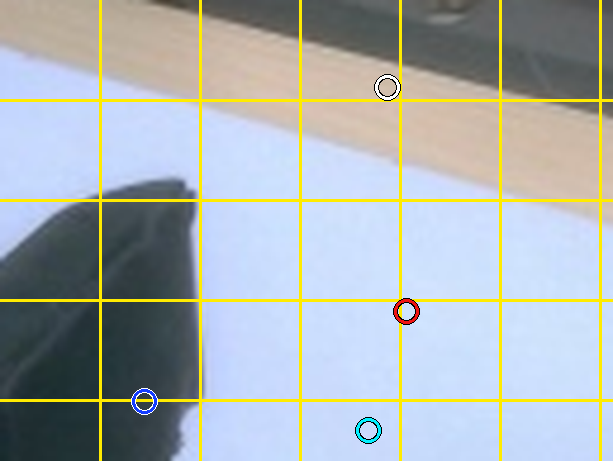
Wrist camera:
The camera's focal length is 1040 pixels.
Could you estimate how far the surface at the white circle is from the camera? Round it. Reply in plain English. That's 49 centimeters.
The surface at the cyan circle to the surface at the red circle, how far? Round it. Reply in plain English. Close to 5 centimeters.
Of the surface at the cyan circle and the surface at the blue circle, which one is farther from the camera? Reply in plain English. The more distant is the surface at the cyan circle.
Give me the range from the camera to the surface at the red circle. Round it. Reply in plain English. The camera is 35 centimeters from the surface at the red circle.
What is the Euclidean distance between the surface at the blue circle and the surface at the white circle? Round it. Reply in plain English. Approximately 41 centimeters.
